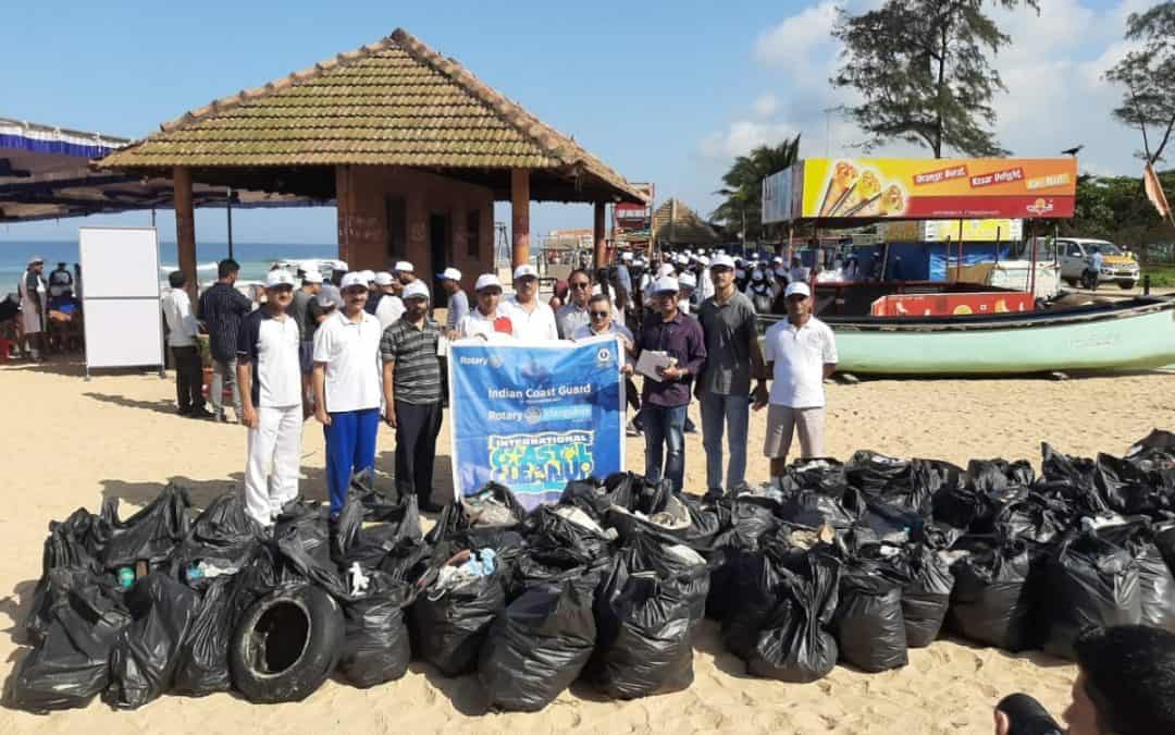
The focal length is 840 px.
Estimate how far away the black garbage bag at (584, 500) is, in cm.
494.5
